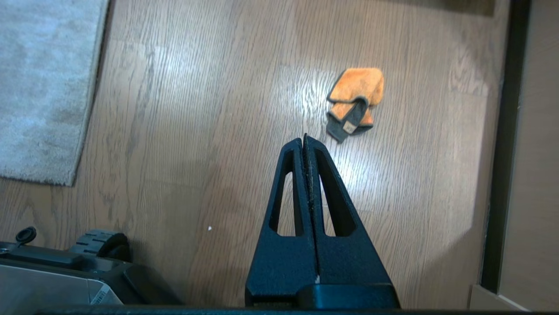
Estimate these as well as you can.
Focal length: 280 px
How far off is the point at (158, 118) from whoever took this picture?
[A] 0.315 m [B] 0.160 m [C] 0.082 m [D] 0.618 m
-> D
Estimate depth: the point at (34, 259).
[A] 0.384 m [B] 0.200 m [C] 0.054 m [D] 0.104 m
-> A
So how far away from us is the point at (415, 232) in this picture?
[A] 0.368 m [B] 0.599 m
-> B
